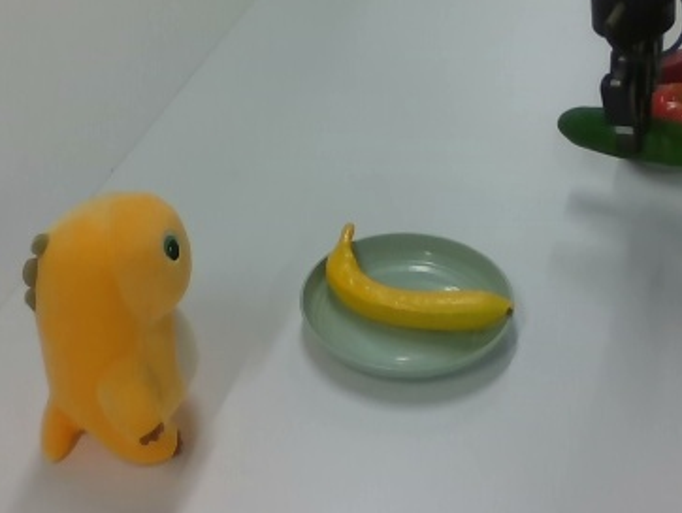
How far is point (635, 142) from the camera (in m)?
1.13
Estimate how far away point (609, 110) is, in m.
1.08
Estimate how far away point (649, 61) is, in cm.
108.0
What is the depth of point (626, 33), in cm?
105.4
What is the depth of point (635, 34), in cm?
105.2
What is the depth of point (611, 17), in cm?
105.4
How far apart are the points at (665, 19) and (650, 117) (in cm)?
14.0
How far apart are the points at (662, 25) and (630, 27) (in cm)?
3.0
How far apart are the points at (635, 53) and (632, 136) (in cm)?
9.2
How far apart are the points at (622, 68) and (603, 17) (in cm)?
5.1
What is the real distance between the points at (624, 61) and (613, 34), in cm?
2.8
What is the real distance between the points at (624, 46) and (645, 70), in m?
0.04
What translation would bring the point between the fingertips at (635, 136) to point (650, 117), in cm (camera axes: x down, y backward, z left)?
-1.9, -0.5, -1.7
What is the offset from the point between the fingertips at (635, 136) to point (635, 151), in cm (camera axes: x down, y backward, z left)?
1.6, 2.3, 0.7
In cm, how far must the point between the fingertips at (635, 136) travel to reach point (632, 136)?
4.3
